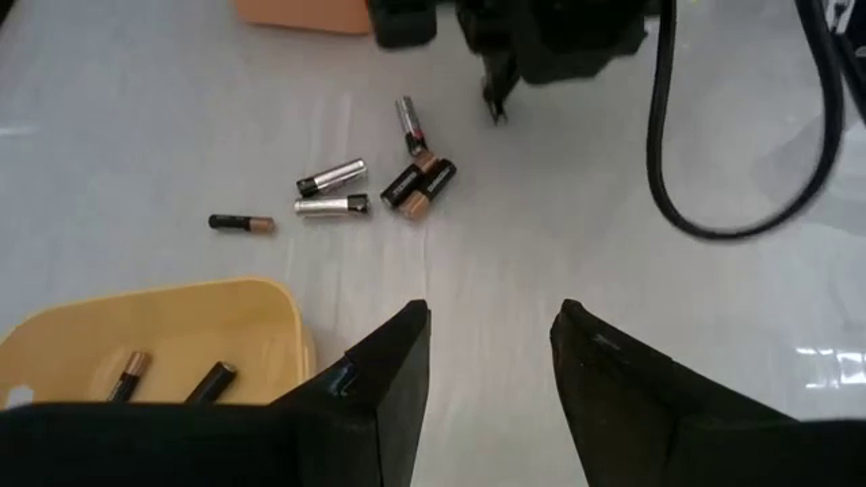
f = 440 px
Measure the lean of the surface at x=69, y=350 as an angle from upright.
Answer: Approx. 12°.
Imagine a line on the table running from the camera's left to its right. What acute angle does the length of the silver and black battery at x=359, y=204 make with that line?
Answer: Approx. 1°.
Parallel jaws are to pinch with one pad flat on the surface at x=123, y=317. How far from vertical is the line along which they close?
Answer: Approx. 77°.
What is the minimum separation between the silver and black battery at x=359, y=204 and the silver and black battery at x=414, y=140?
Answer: Approx. 0.05 m.
